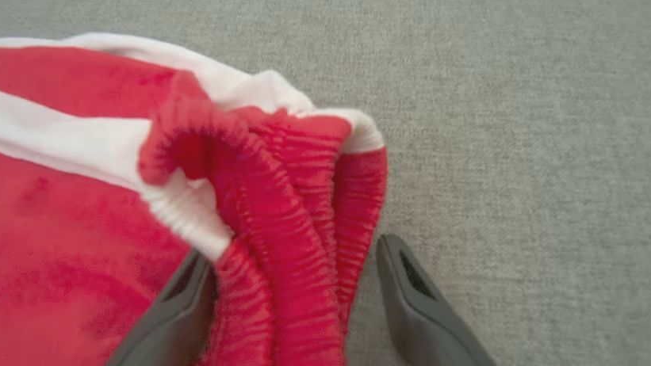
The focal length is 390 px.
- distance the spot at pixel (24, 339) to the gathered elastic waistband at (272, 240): 7 cm
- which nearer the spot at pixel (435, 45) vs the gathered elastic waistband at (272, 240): the gathered elastic waistband at (272, 240)
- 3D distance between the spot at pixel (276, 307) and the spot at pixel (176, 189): 3 cm
